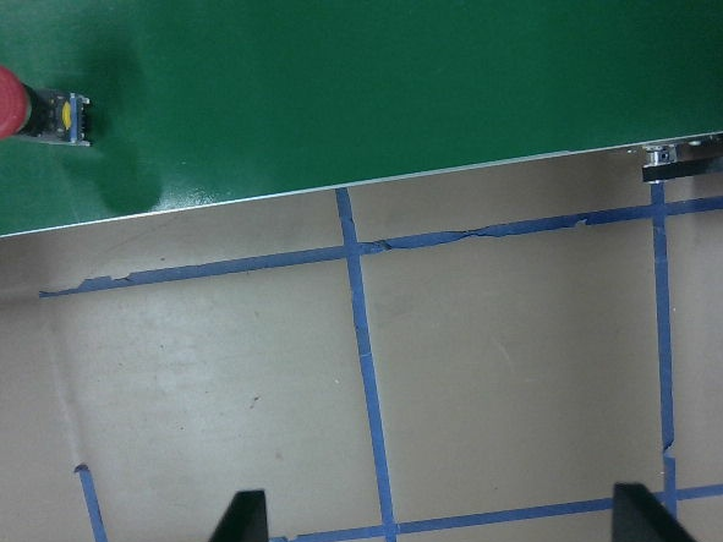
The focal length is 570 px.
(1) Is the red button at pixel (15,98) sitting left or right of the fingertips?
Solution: Left
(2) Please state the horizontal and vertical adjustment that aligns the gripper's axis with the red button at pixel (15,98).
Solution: Left 20.8 centimetres; up 14.3 centimetres
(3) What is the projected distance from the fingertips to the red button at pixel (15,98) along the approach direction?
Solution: 14.8 centimetres
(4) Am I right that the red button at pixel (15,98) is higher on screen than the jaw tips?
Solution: Yes
